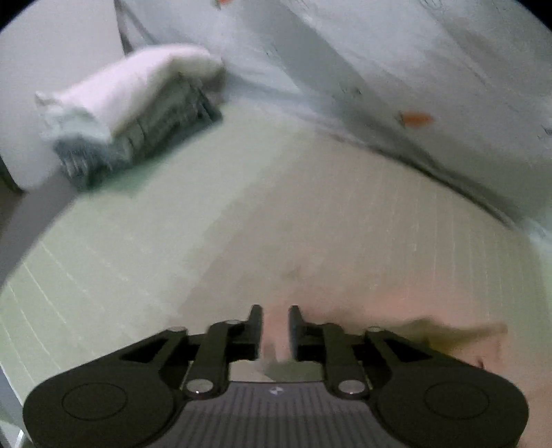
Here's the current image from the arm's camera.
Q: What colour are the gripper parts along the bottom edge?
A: Black
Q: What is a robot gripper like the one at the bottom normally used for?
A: It is used for grasping and moving objects.
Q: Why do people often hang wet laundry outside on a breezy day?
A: Moving air carries moisture away, so the laundry dries faster.
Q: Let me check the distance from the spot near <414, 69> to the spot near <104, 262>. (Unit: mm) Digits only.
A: 551
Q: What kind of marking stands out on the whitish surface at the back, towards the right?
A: A small orange spot
